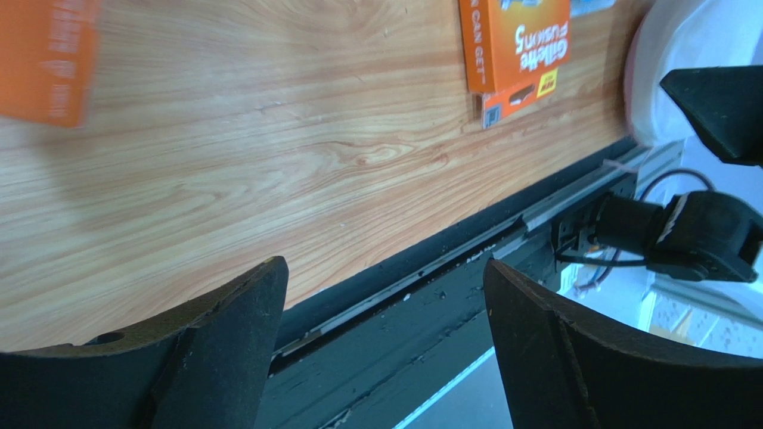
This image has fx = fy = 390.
**Question:** fingertips—the orange box near (515, 30) distance? Use cm. Format: JSON
**Answer:** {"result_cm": 20.7}

